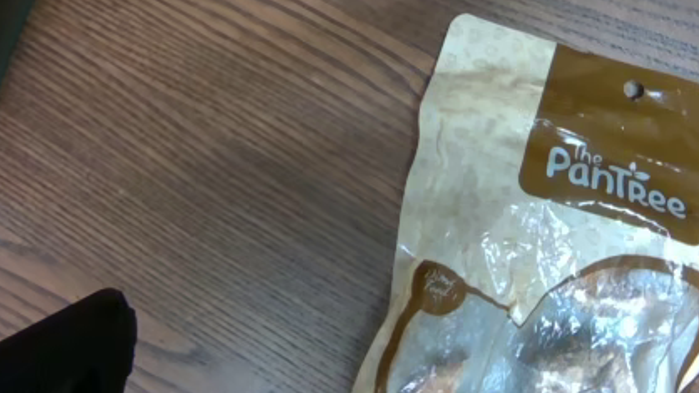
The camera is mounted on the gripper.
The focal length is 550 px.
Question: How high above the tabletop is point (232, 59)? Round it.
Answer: Approximately 0.00 m.

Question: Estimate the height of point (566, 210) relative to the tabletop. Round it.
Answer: Approximately 0.03 m.

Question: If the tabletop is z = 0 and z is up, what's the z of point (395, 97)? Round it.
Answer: Approximately 0.00 m.

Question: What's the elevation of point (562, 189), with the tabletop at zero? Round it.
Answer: Approximately 0.03 m.

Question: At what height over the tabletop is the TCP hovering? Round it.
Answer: Approximately 0.13 m.

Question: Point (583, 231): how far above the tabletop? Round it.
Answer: Approximately 0.03 m.

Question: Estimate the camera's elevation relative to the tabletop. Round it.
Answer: Approximately 0.23 m.

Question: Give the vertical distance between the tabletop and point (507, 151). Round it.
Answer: Approximately 0.02 m.

